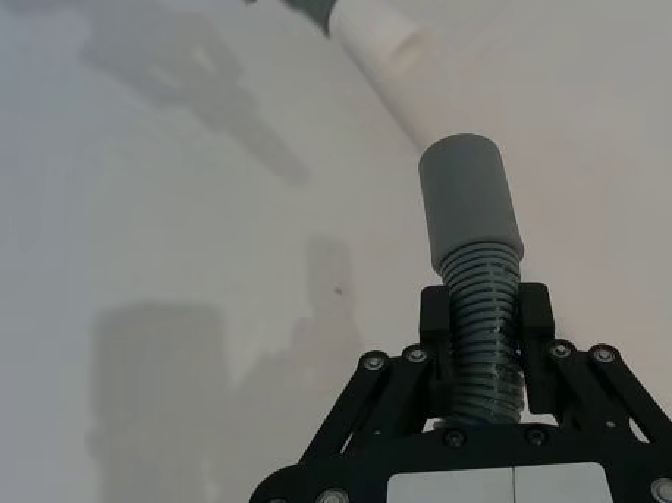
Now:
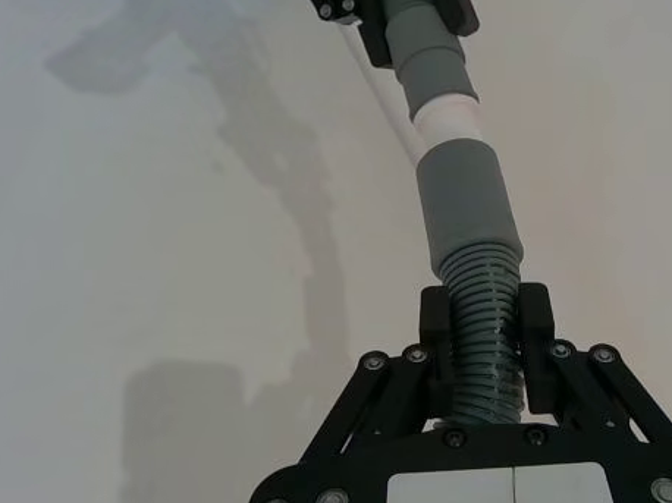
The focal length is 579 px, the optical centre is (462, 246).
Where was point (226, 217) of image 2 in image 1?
[58, 56]
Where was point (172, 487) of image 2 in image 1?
[63, 329]
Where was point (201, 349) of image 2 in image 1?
[63, 194]
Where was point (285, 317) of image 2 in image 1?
[157, 149]
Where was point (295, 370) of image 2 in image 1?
[181, 199]
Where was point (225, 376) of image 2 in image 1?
[98, 216]
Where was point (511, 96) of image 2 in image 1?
out of view
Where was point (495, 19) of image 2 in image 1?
out of view
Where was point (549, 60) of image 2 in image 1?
out of view
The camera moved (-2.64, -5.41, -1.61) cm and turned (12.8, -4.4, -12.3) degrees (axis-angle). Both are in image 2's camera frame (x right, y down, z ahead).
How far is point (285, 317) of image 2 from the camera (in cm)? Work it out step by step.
In image 1: (157, 149)
Lens distortion: small
Corrected for the turn = (157, 149) rotated by (-12.8, 4.4, 12.3) degrees = (230, 225)
Parallax in y = 225 − 317 = -92 px
Pixels from centre = 225 − 246 = -21 px
Depth = (focal length × move down − pixels from centre × move ahead) / parallax = (579 × (-5.41) − (-21) × (-1.61)) / (-92) = (-3132.39 − 33.81) / (-92) = -3166.2 / (-92) = 34.4 cm
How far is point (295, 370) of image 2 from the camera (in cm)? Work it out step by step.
In image 1: (181, 199)
Lens distortion: small
Corrected for the turn = (181, 199) rotated by (-12.8, 4.4, 12.3) degrees = (237, 275)
Parallax in y = 275 − 370 = -95 px
Pixels from centre = 275 − 246 = 29 px
Depth = (focal length × move down − pixels from centre × move ahead) / parallax = (579 × (-5.41) − 29 × (-1.61)) / (-95) = (-3132.39 − (-46.69)) / (-95) = -3085.7 / (-95) = 32.5 cm
